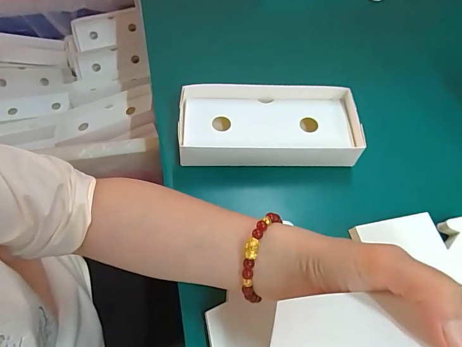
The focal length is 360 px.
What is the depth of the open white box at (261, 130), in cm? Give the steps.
Opposite edges: (178, 124), (361, 124)
Real span ≈ 19.8 cm
Span in pixels = 361 - 178 = 183 px
Depth = focal length × real span / span in pixels = 360 × 19.8 / 183 = 39.0 cm
